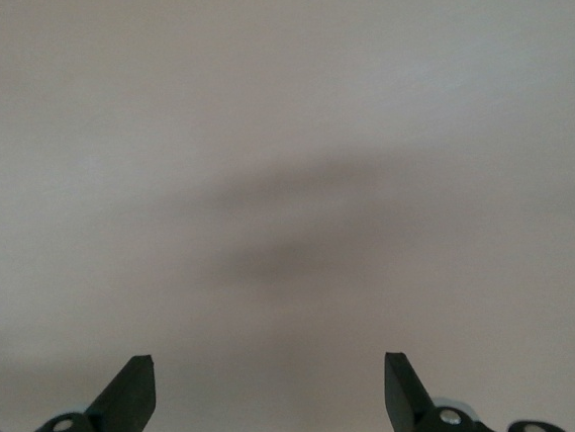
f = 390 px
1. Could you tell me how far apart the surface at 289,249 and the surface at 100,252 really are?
22.7 cm
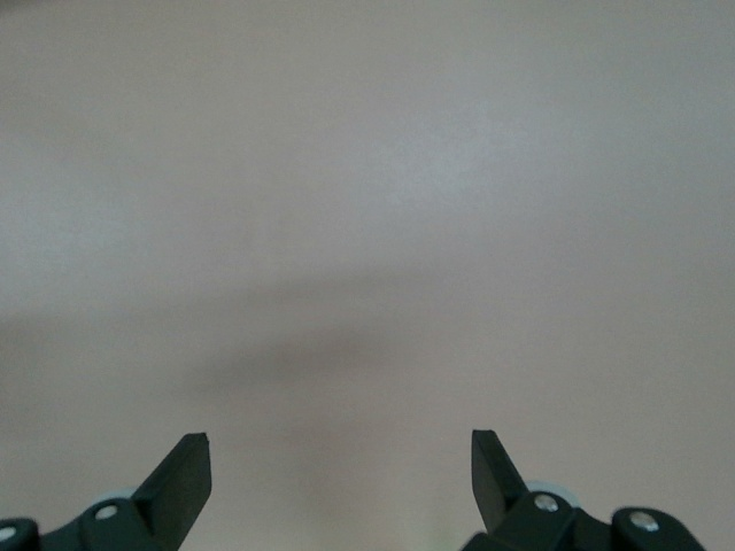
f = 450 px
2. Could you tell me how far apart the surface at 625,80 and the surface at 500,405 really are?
46.9 cm
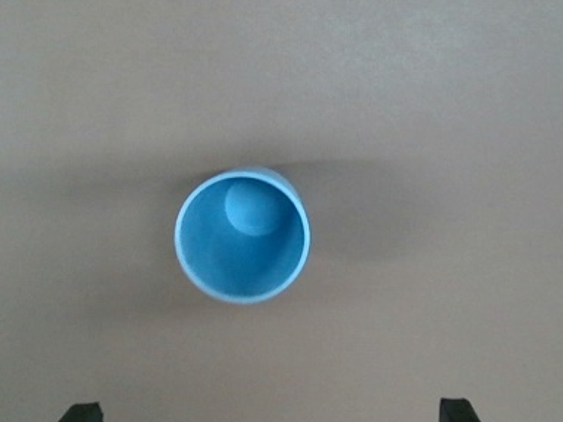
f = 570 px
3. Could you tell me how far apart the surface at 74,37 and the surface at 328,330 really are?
28.5 cm
